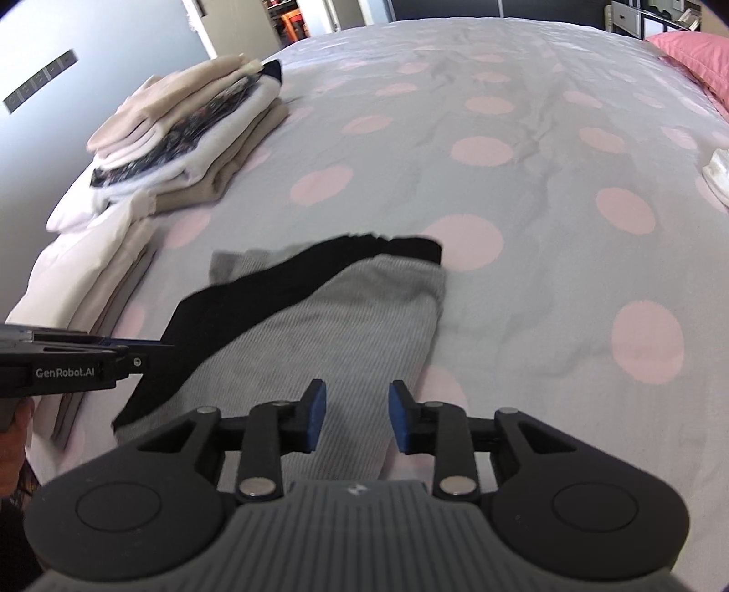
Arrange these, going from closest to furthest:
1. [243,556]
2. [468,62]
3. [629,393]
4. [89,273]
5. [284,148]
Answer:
[243,556]
[629,393]
[89,273]
[284,148]
[468,62]

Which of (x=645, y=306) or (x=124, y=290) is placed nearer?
(x=645, y=306)

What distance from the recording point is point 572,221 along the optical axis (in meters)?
0.262

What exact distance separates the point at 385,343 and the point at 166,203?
40.7 centimetres

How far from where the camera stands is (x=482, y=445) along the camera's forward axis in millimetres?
86

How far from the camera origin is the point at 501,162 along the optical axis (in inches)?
13.00

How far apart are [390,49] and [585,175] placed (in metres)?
0.715

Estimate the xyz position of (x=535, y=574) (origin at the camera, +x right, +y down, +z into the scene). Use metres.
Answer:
(0.026, 0.039, 0.033)

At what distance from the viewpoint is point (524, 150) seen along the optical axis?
33.6 cm

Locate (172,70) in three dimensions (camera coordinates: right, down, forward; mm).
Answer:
(-1063, -1356, 1379)

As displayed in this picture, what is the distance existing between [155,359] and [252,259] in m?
0.125

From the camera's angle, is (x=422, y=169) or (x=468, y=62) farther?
(x=468, y=62)

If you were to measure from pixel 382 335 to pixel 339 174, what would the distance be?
241mm

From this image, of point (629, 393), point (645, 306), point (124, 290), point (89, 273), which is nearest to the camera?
point (629, 393)

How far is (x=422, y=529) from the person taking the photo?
1.80 inches

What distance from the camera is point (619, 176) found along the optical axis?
0.282 meters

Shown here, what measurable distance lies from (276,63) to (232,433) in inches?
27.30

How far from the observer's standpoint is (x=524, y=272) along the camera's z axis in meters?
0.244

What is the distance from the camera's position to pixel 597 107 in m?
0.376

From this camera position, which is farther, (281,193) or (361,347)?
(281,193)

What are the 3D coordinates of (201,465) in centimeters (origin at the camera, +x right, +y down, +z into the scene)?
(-3.5, 3.5, 6.4)

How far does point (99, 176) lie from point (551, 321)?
24.98 inches

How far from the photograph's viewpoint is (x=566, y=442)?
0.217 ft
